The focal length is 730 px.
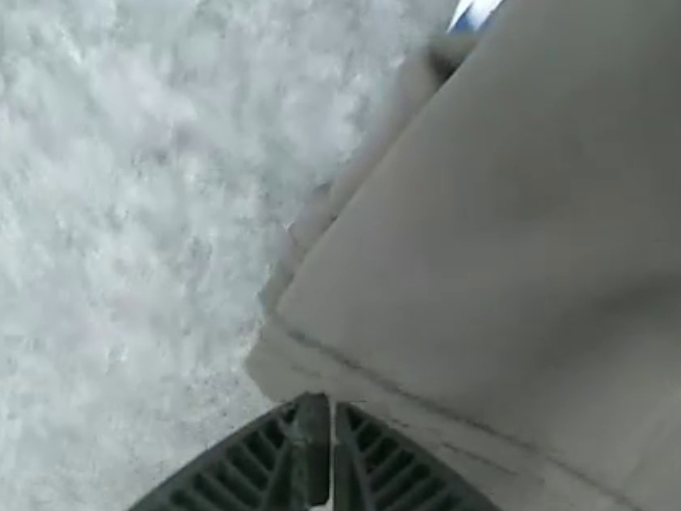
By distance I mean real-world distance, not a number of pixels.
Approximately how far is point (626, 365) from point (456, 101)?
0.244ft

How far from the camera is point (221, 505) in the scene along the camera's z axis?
103 millimetres

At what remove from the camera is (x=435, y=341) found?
0.553 feet

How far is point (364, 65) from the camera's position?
0.206m

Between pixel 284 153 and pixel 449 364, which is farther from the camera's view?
pixel 284 153

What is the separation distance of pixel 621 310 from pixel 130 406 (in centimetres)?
15.6

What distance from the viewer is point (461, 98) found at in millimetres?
157

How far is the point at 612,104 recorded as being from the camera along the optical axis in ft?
0.527

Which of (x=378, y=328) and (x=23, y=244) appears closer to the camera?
(x=378, y=328)

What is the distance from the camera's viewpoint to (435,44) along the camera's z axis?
0.164m

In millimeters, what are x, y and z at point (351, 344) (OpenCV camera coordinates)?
(2, 21, 168)

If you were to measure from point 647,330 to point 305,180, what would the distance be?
103mm

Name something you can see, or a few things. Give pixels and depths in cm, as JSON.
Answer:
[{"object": "folded grey-olive shirt", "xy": [623, 281], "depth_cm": 17.2}]

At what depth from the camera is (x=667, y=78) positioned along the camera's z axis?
0.526ft

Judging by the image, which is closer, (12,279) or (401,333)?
(401,333)

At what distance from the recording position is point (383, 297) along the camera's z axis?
0.546 ft

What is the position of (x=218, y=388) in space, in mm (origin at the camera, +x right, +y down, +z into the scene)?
(-40, 43, 237)

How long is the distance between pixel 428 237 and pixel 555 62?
0.046m
